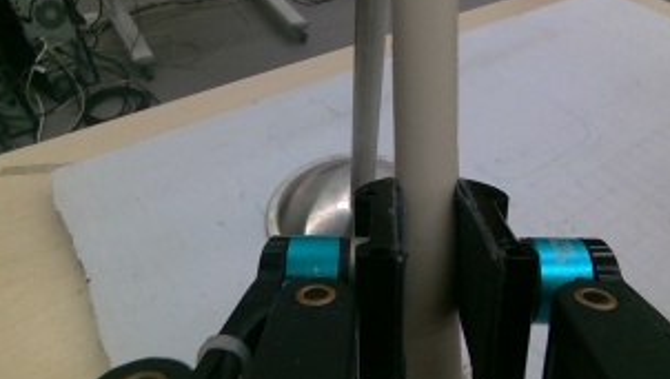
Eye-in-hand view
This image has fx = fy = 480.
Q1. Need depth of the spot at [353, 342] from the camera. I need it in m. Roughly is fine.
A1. 0.06 m

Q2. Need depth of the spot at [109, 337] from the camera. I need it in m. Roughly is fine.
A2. 0.32 m

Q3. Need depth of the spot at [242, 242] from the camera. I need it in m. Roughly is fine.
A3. 0.37 m

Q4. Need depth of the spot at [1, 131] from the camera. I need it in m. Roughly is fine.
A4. 1.43 m

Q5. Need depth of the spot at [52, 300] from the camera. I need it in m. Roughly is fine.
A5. 0.36 m

